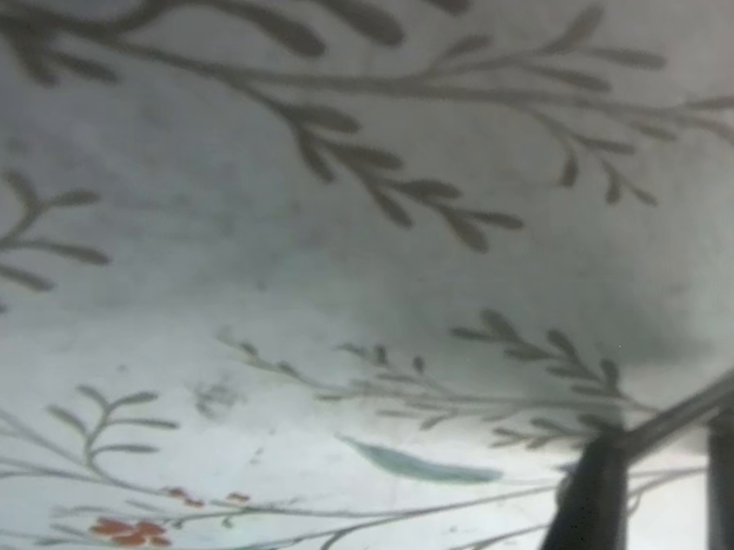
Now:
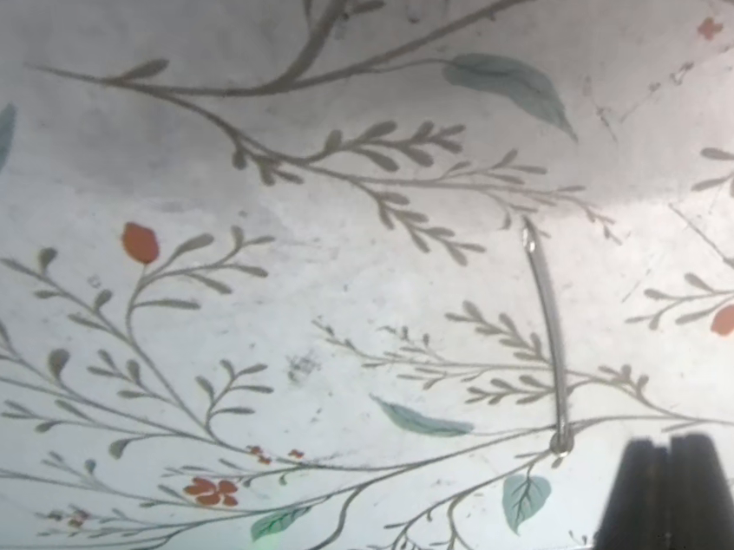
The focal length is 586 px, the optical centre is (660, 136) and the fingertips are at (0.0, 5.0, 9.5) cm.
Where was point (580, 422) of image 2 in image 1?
[668, 472]
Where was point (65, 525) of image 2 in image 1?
out of view
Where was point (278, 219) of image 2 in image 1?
[92, 158]
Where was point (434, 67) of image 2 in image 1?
out of view
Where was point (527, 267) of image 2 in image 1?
[604, 256]
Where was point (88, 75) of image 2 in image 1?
out of view
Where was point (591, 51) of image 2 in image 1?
out of view
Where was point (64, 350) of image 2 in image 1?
out of view
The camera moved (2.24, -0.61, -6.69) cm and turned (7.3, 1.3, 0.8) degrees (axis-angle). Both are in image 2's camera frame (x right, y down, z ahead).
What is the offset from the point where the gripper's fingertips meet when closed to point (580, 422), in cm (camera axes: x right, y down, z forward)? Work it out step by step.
In image 1: (668, 472)
Lens distortion: small
Corrected for the turn = (668, 472) rotated by (-7.3, -1.3, -0.8) degrees = (660, 580)
Disparity in y = 580 − 422 = 158 px
Pixels from centre = 580 − 136 = 444 px
Depth = (focal length × move down − pixels from centre × move ahead) ÷ disparity = (586 × (-0.61) − 444 × (-6.69)) ÷ 158 = (-357.46 − (-2970.36)) ÷ 158 = 2612.9 ÷ 158 = 16.5 cm
Right of the camera ≈ -2.3 cm
Down from the camera ≈ 7.6 cm
Offset = (right, down, depth) − fingertips = (-2.3, 7.6, 16.5) − (0.0, 5.0, 9.5) = (-2.3, 2.6, 7.0) cm
Between the fingers? no
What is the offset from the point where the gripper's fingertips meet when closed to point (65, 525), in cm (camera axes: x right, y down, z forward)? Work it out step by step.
In image 1: out of view, so can't triangulate
Depth ≈ 18.3 cm
Right of the camera ≈ -18.7 cm
Down from the camera ≈ 11.4 cm
Offset = (right, down, depth) − fingertips = (-18.7, 11.4, 18.3) − (0.0, 5.0, 9.5) = (-18.7, 6.4, 8.8) cm
Between the fingers? no
